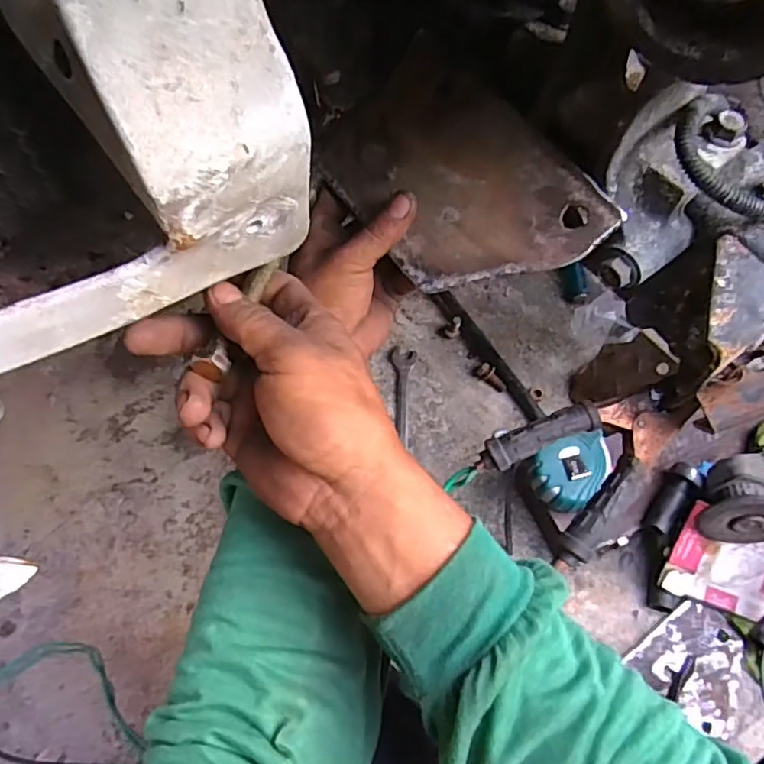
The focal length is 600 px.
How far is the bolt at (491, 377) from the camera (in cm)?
78.9
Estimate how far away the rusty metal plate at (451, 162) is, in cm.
37.9
